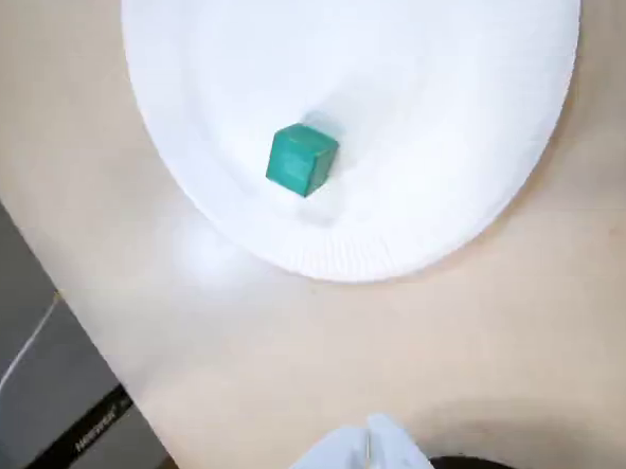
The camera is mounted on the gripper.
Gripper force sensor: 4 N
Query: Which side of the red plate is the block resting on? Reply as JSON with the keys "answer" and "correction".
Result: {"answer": null, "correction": "The plate is white, not red; the block is on its lower left part as seen in the photo."}
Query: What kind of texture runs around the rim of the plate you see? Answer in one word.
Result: Ridged
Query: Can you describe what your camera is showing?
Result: A small block sits on a disposable-looking plate on a pale wooden-looking table, with part of my gripper and something black at the bottom edge and a grey area at the lower left.
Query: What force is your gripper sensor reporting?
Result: My gripper force sensor reads 4 N.
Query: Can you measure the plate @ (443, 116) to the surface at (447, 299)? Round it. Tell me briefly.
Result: The distance is about 9 cm.
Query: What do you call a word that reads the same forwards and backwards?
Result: A palindrome
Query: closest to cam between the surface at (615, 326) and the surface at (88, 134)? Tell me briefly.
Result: I'd say the surface at (615, 326).
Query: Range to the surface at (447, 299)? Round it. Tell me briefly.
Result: Around 19 cm.
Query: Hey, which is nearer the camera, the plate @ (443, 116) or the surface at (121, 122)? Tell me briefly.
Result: The plate @ (443, 116) is closer to the camera.
